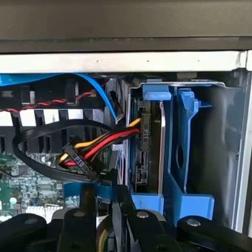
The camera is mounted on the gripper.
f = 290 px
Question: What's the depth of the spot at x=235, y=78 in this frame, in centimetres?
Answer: 18.8 cm.

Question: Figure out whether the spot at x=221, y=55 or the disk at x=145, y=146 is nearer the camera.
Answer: The spot at x=221, y=55.

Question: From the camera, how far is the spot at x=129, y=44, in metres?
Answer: 0.163 m.

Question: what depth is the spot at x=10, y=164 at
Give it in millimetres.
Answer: 332 mm.

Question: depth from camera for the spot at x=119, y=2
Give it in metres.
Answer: 0.156 m.

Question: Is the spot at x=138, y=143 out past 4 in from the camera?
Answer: Yes.

